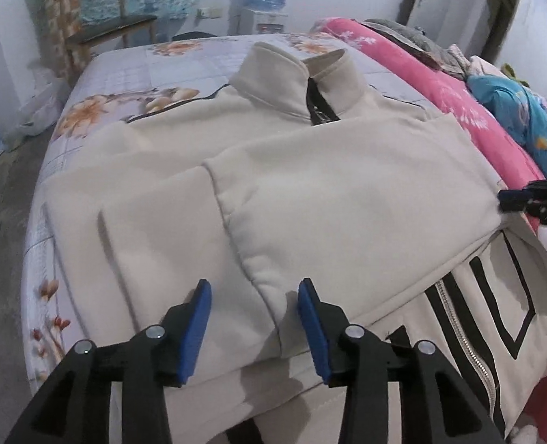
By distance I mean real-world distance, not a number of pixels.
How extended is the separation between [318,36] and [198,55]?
0.333 meters

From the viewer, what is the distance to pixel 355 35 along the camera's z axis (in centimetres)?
52.2

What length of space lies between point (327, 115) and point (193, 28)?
68.78 inches

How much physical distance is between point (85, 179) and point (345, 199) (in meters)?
0.181

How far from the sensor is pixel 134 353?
5.9 centimetres

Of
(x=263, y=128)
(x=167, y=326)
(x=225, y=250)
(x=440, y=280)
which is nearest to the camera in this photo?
(x=167, y=326)

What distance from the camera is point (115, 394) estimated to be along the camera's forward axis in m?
0.081

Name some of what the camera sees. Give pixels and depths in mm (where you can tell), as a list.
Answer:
- wooden chair [104,27]
- blue cloth [517,108]
- cream zip-up jacket [334,193]: 170 mm
- floral sheet [119,104]: 223 mm

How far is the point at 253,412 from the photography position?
0.312 feet

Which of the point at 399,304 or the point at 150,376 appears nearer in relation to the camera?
the point at 150,376

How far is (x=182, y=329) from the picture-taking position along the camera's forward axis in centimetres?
7.8

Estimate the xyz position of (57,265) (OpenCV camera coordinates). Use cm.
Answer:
(-14.3, 2.9, 11.8)

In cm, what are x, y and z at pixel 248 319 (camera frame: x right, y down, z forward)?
(-1.2, 4.7, 11.5)

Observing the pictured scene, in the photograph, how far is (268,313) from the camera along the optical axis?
0.115m

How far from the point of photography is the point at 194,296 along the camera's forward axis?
0.330 feet

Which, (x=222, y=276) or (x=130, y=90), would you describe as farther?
(x=130, y=90)

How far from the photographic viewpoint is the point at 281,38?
1.477ft

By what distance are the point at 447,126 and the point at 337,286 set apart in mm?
331
